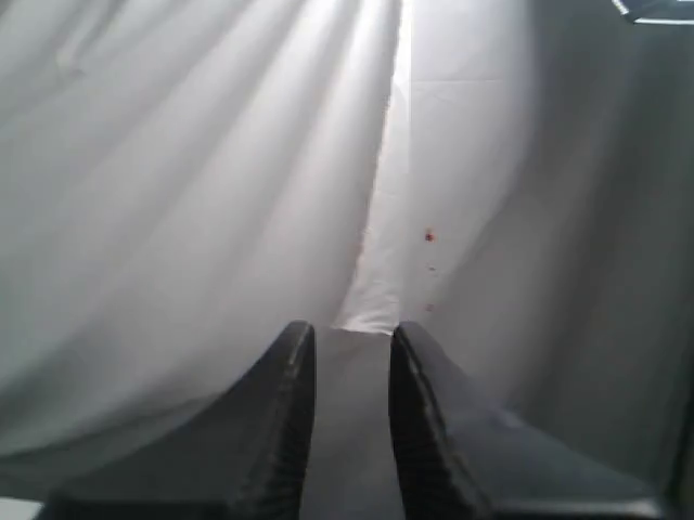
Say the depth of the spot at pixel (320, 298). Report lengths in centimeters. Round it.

95 centimeters

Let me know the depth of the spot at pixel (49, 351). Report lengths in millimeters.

975 millimeters

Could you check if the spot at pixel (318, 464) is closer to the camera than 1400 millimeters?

yes

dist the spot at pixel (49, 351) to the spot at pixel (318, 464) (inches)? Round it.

21 inches

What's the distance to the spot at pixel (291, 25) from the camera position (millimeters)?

835 millimeters

